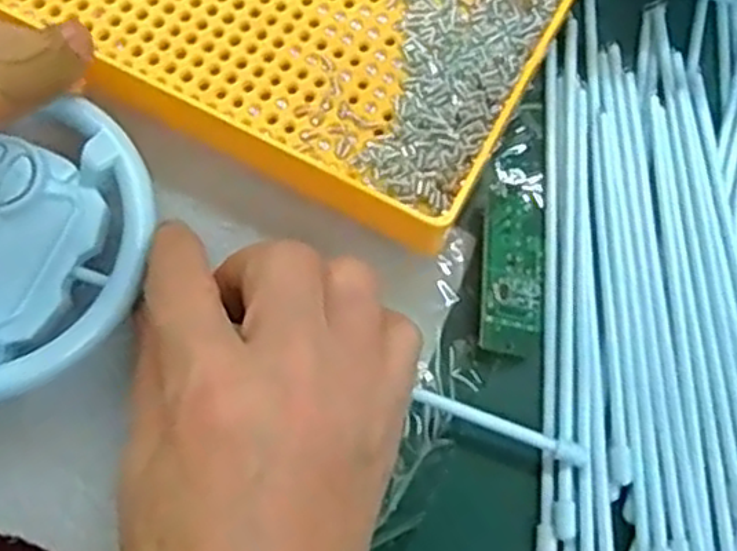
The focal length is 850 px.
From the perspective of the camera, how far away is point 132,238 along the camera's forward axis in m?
0.268

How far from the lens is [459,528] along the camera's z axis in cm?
27.8

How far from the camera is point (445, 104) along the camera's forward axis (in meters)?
0.293

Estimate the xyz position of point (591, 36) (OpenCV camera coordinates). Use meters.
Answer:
(0.087, -0.093, 0.321)

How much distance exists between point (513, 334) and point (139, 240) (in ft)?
0.411

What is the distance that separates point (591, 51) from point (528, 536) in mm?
179

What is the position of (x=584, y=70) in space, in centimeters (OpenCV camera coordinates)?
(8.3, -7.8, 31.5)

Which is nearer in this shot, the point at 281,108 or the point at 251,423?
the point at 251,423

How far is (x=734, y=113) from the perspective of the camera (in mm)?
307

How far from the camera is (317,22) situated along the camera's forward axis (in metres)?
0.311

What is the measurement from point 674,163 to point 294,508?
18.6 centimetres

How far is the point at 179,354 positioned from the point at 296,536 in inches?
2.22

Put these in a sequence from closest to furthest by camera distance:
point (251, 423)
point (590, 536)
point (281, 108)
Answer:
point (251, 423)
point (590, 536)
point (281, 108)

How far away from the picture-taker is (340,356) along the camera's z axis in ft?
0.776

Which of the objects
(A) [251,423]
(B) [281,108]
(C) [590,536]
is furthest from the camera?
(B) [281,108]

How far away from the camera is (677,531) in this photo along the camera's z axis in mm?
264

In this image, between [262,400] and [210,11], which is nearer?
[262,400]

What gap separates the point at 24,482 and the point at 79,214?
87 mm

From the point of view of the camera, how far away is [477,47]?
30.4 centimetres

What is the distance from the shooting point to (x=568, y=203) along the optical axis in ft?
0.987

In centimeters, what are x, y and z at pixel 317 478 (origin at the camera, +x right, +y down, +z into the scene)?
(-1.3, 5.3, 22.7)

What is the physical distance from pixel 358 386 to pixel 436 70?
0.407 ft

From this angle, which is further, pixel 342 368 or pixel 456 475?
pixel 456 475
